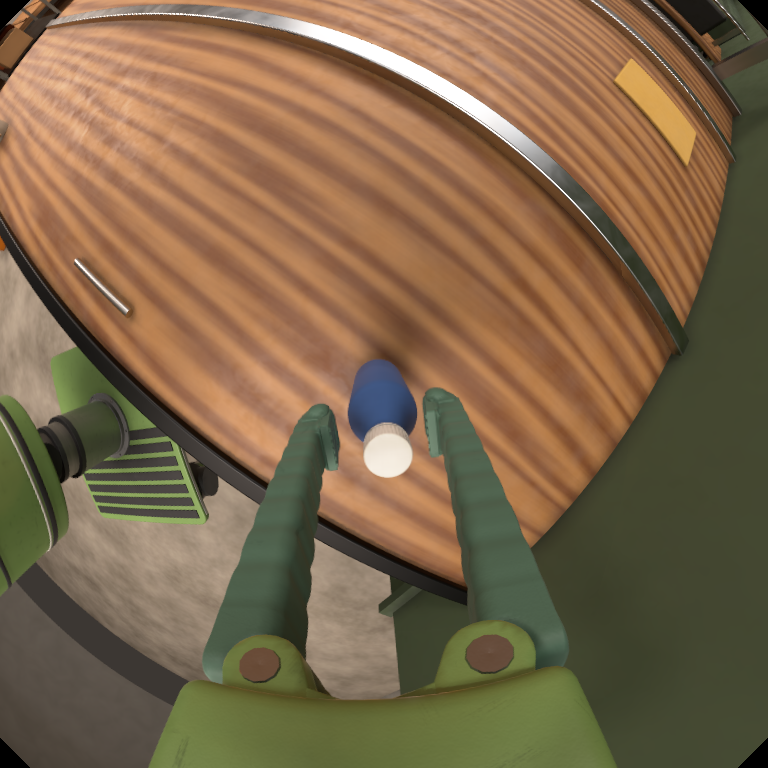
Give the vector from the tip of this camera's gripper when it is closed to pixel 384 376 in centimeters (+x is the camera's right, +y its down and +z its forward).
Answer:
(0.3, -3.6, 4.4)

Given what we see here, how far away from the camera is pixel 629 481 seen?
0.378m

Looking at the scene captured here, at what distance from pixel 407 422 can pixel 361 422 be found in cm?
3.4

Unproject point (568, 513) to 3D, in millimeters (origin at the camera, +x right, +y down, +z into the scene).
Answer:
(324, 227, 454)

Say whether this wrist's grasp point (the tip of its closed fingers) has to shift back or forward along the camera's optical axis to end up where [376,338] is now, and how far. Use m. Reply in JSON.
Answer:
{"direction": "forward", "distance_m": 0.156}

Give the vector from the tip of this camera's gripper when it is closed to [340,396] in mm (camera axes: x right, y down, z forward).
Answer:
(-53, -14, 170)

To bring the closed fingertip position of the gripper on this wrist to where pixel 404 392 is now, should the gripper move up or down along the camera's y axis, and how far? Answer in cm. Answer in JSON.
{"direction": "up", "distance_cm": 2.3}

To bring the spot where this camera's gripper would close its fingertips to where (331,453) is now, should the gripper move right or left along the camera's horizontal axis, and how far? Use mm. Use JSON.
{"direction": "left", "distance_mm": 31}

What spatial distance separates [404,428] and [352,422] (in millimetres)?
49

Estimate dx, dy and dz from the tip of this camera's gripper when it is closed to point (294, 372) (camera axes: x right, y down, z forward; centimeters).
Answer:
(-11.2, -4.4, 16.0)

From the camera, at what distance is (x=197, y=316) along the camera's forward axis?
0.369 metres

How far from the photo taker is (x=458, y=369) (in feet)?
1.316

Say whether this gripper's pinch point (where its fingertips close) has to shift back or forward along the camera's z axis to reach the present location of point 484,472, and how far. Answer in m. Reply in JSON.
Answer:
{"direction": "back", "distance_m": 0.115}

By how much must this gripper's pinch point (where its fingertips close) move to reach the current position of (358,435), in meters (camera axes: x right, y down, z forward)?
(-0.017, 0.011, 0.013)

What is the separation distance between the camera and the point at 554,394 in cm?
41.6

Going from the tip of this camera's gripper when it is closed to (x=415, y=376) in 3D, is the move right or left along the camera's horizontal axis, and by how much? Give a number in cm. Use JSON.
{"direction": "right", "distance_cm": 4.3}

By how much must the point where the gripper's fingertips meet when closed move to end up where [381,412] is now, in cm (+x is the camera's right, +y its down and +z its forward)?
(0.1, -1.0, -1.0)

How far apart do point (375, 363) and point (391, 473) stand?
185 mm

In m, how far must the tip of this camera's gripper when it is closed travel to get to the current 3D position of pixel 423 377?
0.182

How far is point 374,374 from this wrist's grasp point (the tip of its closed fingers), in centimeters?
6.9
